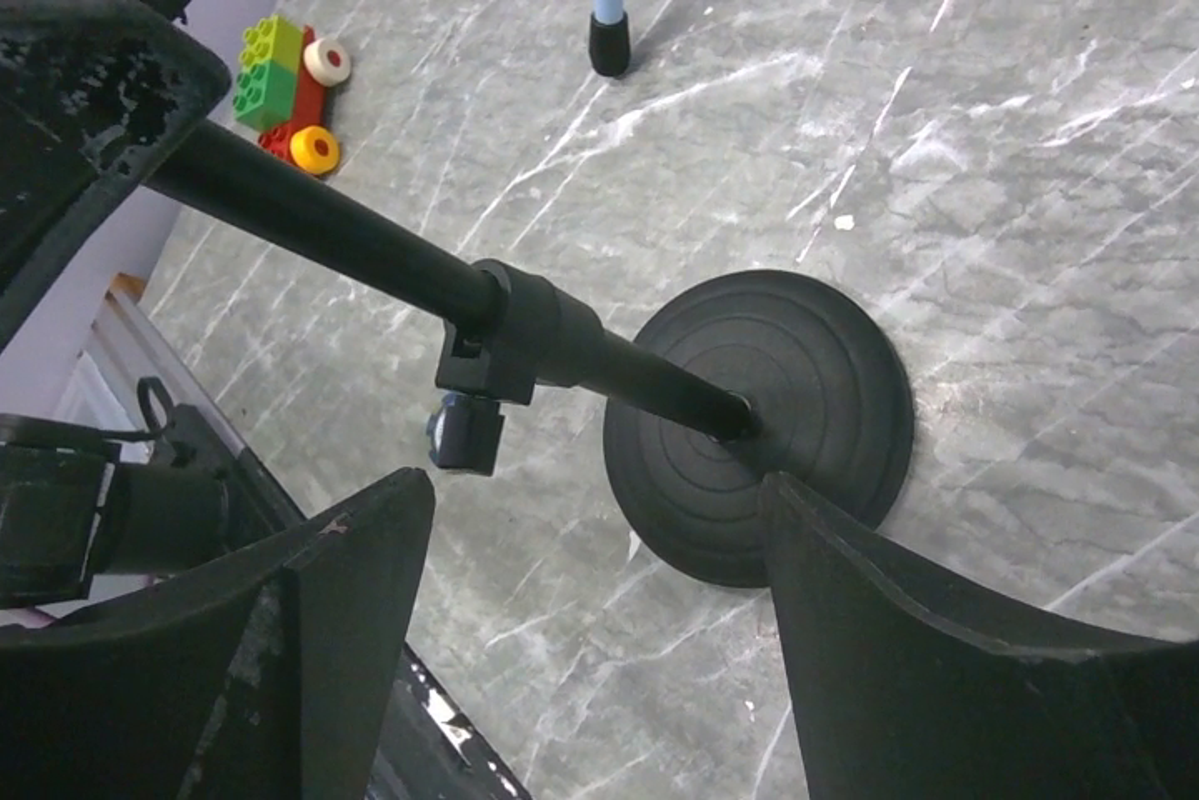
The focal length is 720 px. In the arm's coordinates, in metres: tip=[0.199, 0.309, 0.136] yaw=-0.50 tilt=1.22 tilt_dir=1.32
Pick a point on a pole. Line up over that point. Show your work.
Pole: at (333, 225)
Going straight down, the gripper lands at: (809, 533)
Gap right in the picture ≈ -0.007 m
Gap up in the picture ≈ 0.034 m
Picture right, in the arm's axes = (cos(yaw), sin(yaw)) = (cos(-0.50), sin(-0.50)) = (0.878, -0.479)
Picture up, in the arm's axes = (-sin(yaw), cos(yaw)) = (0.479, 0.878)
Move = gap right * picture right + gap up * picture up = -0.007 * (0.878, -0.479) + 0.034 * (0.479, 0.878) = (0.010, 0.033) m
Goal = tip + move = (0.199, 0.309) + (0.010, 0.033) = (0.209, 0.342) m
Distance to move = sqrt(0.010^2 + 0.033^2) = 0.034 m
Lined up to begin with (within 0.02 m)? 0.034 >= 0.02, so no
